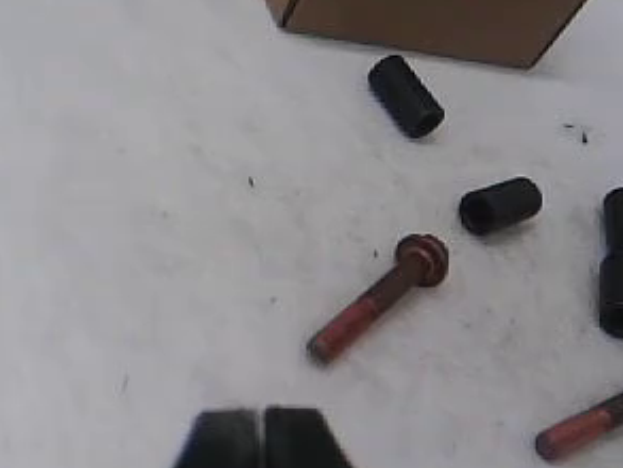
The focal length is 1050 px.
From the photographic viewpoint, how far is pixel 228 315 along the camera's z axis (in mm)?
310

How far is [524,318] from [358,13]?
14.6 centimetres

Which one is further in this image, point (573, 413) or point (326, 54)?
point (326, 54)

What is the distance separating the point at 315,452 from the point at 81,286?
0.650 ft

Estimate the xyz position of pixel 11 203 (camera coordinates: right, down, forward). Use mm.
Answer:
(-87, -9, 301)

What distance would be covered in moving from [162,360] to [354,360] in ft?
0.208

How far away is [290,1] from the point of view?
1.383 ft

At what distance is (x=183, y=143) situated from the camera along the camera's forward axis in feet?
1.162

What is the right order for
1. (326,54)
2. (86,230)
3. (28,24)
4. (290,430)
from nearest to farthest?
(290,430) < (86,230) < (28,24) < (326,54)

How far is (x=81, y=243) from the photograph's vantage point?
0.994 ft

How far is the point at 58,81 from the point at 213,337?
10.8 cm

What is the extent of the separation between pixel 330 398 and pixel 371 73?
16.6 centimetres

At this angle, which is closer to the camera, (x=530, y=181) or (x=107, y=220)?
(x=107, y=220)

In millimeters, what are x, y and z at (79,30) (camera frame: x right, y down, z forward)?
(-83, -73, 370)

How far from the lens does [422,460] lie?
0.307m

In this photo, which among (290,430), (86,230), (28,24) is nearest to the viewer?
(290,430)

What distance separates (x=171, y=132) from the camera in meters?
0.354

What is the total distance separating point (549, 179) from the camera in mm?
443

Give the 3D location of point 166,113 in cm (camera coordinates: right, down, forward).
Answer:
(-5.0, -4.2, 36.0)

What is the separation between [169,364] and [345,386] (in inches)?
2.19

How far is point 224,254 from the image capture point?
0.327 m

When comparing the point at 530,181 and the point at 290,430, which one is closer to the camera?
the point at 290,430

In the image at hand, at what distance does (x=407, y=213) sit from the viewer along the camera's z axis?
383 millimetres
